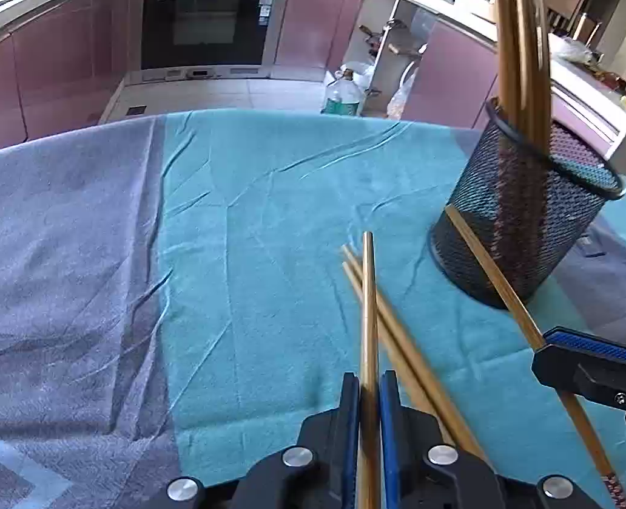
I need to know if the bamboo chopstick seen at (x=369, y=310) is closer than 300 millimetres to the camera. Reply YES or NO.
YES
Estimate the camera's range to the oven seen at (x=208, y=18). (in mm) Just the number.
1757
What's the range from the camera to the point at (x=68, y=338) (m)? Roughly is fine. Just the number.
0.14
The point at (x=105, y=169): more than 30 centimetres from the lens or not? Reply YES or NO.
NO
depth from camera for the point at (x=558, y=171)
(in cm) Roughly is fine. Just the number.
13
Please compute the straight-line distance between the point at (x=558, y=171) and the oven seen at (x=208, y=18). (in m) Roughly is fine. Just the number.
2.21
